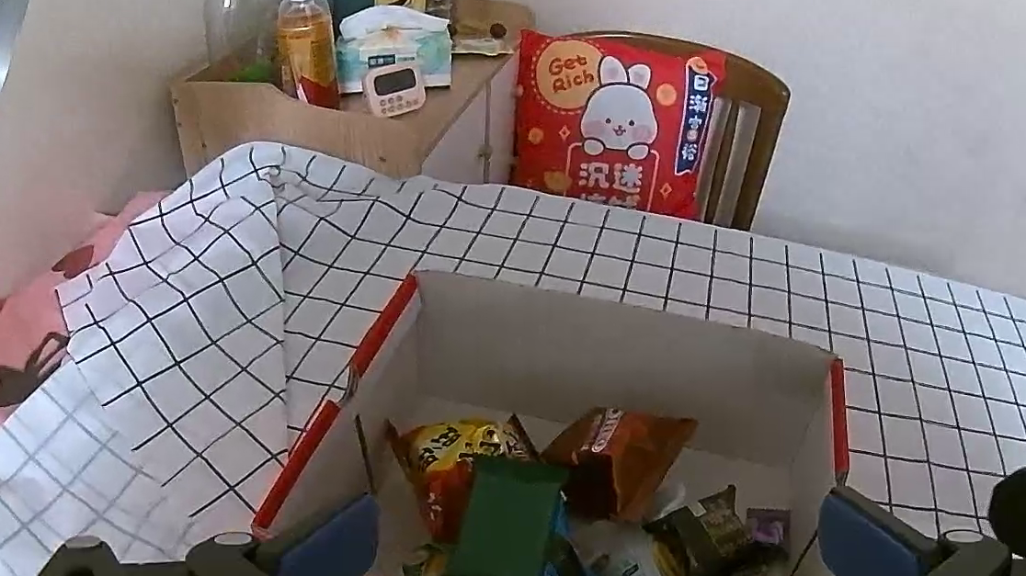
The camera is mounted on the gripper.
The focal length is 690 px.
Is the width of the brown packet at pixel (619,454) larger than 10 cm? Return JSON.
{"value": false}
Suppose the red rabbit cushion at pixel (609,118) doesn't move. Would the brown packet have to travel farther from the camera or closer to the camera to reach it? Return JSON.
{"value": "farther"}
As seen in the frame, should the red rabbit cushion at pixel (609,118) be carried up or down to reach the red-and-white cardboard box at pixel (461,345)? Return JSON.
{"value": "down"}
